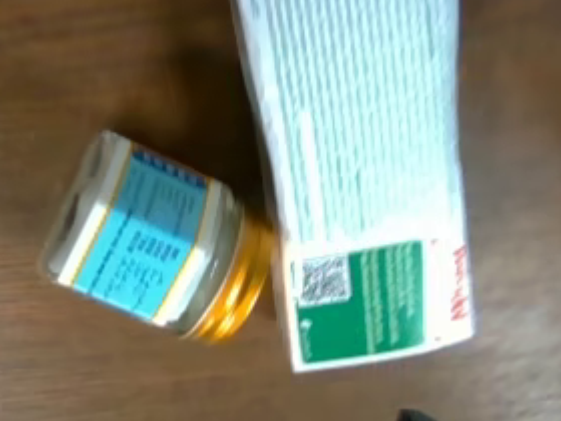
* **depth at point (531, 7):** 7.6 inches
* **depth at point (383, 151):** 6.4 inches
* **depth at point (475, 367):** 9.3 inches
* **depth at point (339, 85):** 6.2 inches
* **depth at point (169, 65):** 6.9 inches
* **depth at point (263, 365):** 8.5 inches
